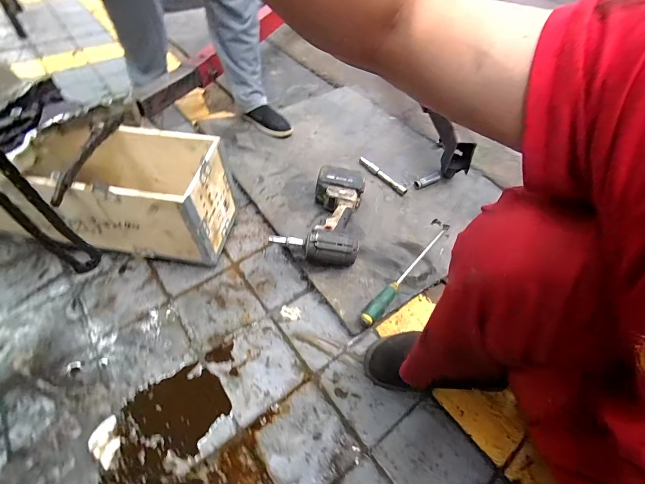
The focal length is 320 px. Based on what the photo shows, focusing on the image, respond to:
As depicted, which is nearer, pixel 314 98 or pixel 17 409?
pixel 17 409

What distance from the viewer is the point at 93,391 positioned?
1.890ft

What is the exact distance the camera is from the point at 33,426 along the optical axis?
0.54 m

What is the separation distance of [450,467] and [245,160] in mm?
858

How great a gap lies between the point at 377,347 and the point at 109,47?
5.568 feet

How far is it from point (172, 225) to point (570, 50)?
24.30 inches

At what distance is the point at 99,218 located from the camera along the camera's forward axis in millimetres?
633

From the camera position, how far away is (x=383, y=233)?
820 mm

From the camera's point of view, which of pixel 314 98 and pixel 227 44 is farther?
pixel 314 98

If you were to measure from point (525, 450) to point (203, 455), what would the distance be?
0.54m

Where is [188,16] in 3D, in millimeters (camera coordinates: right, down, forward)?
(-686, -1154, 1640)

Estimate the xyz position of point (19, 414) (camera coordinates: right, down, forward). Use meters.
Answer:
(-0.521, 0.296, 0.552)

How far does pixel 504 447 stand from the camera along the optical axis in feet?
1.81

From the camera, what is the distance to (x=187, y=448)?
0.53m

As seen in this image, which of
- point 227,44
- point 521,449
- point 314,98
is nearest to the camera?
point 521,449

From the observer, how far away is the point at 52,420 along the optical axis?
548 mm

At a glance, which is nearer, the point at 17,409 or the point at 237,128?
the point at 17,409

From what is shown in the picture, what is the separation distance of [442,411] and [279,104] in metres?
1.18

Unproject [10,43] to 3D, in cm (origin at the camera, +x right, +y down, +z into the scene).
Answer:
(-135.5, -86.4, 139.3)

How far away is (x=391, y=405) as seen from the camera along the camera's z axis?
584 millimetres

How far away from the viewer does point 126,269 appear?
73.0cm

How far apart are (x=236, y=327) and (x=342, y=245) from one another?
0.28 metres

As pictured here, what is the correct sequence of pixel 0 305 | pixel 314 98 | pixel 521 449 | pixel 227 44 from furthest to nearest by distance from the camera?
pixel 314 98, pixel 227 44, pixel 0 305, pixel 521 449
